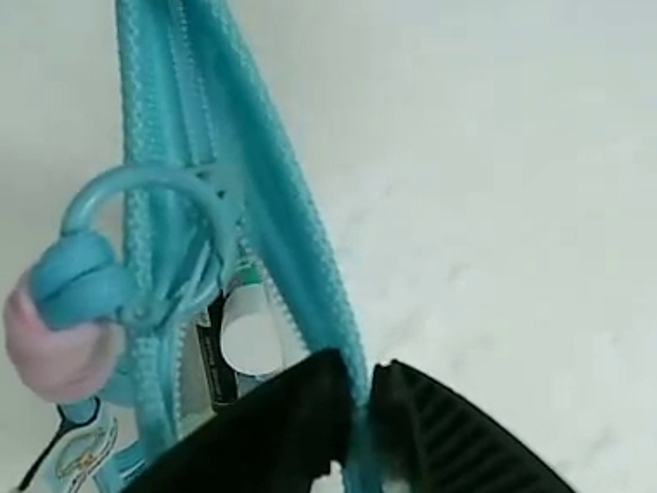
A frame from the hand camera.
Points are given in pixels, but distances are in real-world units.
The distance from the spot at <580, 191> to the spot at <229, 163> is 19 centimeters.
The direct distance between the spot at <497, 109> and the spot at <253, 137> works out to 18 centimeters.
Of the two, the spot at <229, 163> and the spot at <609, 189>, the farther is the spot at <609, 189>.
